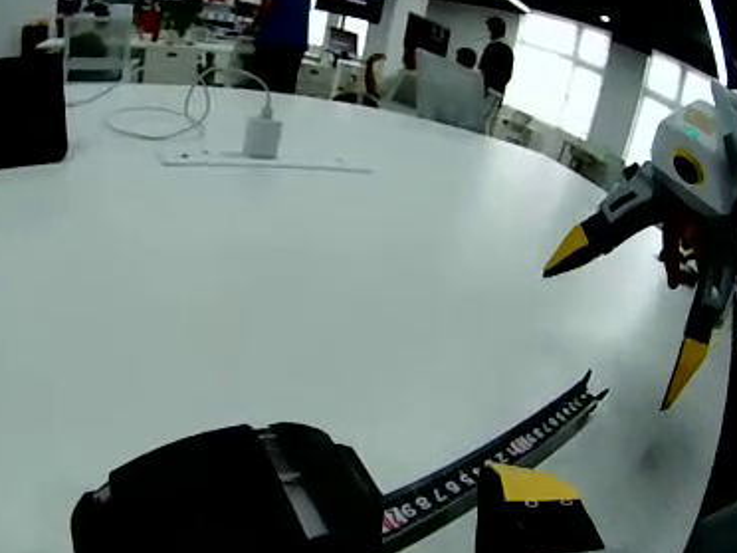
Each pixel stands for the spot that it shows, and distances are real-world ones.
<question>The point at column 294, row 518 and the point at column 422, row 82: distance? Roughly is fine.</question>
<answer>About 67 inches</answer>
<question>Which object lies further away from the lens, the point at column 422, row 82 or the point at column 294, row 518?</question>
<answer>The point at column 422, row 82</answer>
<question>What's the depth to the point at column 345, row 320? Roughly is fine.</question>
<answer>About 11 inches</answer>
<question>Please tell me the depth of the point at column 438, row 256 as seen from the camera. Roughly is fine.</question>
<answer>About 16 inches</answer>
